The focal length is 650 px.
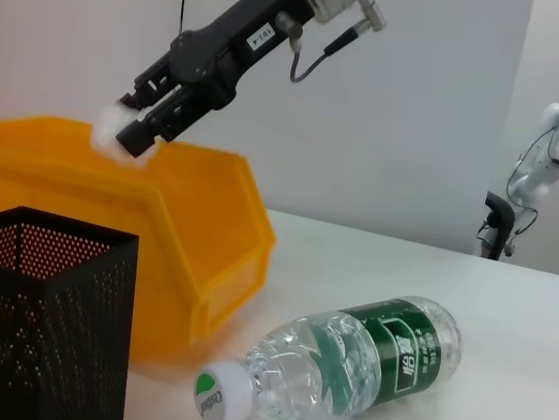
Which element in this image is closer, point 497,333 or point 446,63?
point 497,333

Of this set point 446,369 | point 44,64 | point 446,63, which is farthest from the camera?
point 446,63

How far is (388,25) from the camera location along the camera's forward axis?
73.8 cm

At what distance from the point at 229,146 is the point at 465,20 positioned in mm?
309

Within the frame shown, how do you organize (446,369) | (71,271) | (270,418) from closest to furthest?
1. (71,271)
2. (270,418)
3. (446,369)

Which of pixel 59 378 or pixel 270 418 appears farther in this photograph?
pixel 270 418

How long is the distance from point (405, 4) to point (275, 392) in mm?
522

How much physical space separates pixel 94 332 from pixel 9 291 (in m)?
0.047

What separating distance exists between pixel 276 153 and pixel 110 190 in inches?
17.76

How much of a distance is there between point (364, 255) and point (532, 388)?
25.6 centimetres

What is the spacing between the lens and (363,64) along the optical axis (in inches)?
29.70

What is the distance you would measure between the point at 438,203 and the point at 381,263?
139 millimetres

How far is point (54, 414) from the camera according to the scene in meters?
0.273

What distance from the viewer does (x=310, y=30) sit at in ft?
2.503

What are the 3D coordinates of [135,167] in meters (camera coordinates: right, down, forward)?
(-0.112, -0.033, 0.505)

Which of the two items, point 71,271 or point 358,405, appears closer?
point 71,271

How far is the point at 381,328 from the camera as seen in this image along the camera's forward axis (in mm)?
383

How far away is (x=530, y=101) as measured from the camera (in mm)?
2127

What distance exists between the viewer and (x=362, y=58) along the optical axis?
753 millimetres

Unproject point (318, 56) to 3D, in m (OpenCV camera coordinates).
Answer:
(0.045, -0.180, 0.766)

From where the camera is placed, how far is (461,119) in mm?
741

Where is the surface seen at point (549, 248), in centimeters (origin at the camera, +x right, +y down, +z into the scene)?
(76.2, 10.8, 189.9)

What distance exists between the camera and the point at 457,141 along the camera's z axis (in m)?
0.747
